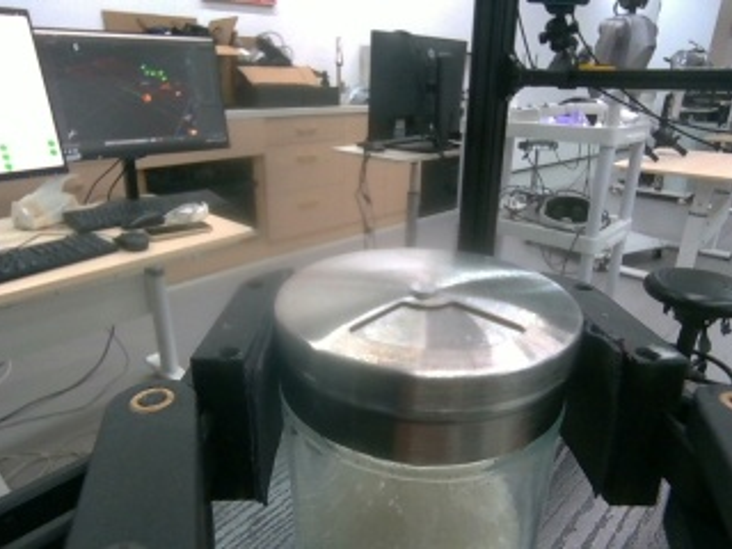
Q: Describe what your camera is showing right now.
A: A glass container with a shiny metal lid sits between two black gripper jaws, with desks, monitors, keyboards and a white shelf cart in the room behind it.
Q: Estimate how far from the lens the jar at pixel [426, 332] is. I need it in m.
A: 0.08 meters
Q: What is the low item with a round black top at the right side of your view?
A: It is a black stool.
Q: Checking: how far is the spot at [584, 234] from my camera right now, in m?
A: 1.54 meters
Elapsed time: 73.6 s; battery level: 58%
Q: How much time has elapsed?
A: 73.6 seconds have elapsed.
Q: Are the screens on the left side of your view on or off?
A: They are on.
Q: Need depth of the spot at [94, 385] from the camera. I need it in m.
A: 1.80 meters
